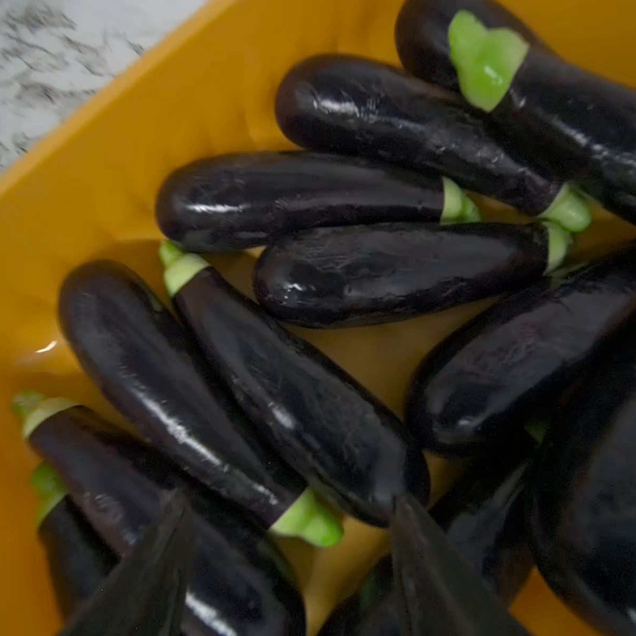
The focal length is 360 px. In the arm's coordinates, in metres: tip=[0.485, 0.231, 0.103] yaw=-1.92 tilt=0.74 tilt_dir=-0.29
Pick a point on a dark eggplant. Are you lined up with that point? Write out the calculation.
Dark eggplant: pixel (385, 272)
Spot straight below the gripper: (289, 489)
Error right in the image: about 0.041 m
Error up in the image: about 0.081 m
Image right, in the arm's axes = (cos(yaw), sin(yaw)) = (cos(-1.92), sin(-1.92)) = (-0.342, -0.940)
Image up, in the arm's axes = (-sin(yaw), cos(yaw)) = (0.940, -0.342)
Move = error right * image right + error up * image up = 0.041 * (-0.342, -0.940) + 0.081 * (0.940, -0.342) = (0.062, -0.066) m
New position = tip + move = (0.485, 0.231) + (0.062, -0.066) = (0.547, 0.165) m
Distance to move = sqrt(0.062^2 + (-0.066)^2) = 0.091 m
Lined up (within 0.02 m)? 0.091 >= 0.02, so no
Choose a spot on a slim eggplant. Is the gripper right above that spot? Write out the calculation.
Slim eggplant: pixel (332, 429)
Spot straight below the gripper: (289, 489)
Error right in the image: about 0.017 m
Error up in the image: about 0.021 m
Image right, in the arm's axes = (cos(yaw), sin(yaw)) = (cos(-1.92), sin(-1.92)) = (-0.342, -0.940)
Image up, in the arm's axes = (-sin(yaw), cos(yaw)) = (0.940, -0.342)
Move = error right * image right + error up * image up = 0.017 * (-0.342, -0.940) + 0.021 * (0.940, -0.342) = (0.014, -0.023) m
New position = tip + move = (0.485, 0.231) + (0.014, -0.023) = (0.499, 0.208) m
Distance to move = sqrt(0.014^2 + (-0.023)^2) = 0.027 m
Lined up (within 0.02 m)? 0.027 >= 0.02, so no
